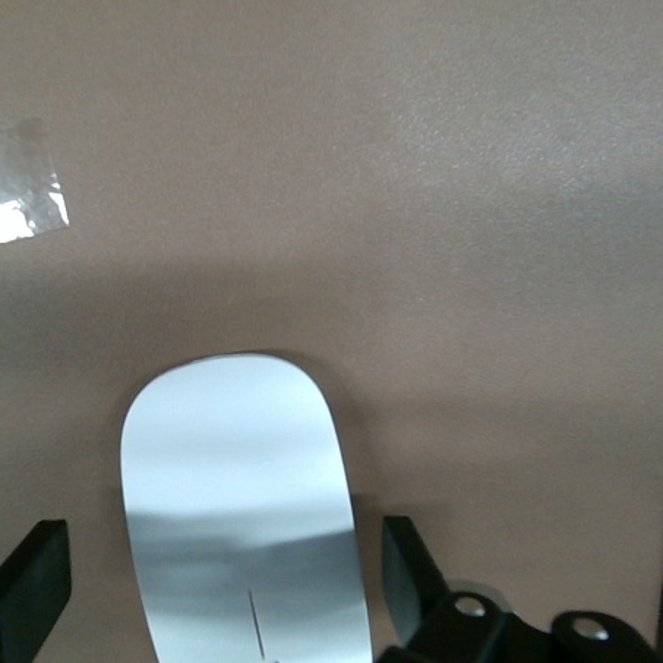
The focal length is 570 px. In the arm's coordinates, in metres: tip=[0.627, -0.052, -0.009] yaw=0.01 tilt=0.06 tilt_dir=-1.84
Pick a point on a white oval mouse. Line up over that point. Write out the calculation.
White oval mouse: pixel (237, 502)
Where the gripper would land: (228, 532)
Offset right in the image ≈ 0.004 m
Offset up in the image ≈ 0.016 m
Image right, in the arm's axes = (cos(yaw), sin(yaw)) = (cos(0.01), sin(0.01)) = (1.000, 0.010)
Image up, in the arm's axes = (-sin(yaw), cos(yaw)) = (-0.010, 1.000)
Move = offset right * image right + offset up * image up = 0.004 * (1.000, 0.010) + 0.016 * (-0.010, 1.000) = (0.004, 0.016) m
New position = tip + move = (0.627, -0.052) + (0.004, 0.016) = (0.631, -0.036) m
Length of the move = sqrt(0.004^2 + 0.016^2) = 0.016 m
Lined up before the move (within 0.02 m)? 0.016 < 0.02, so yes
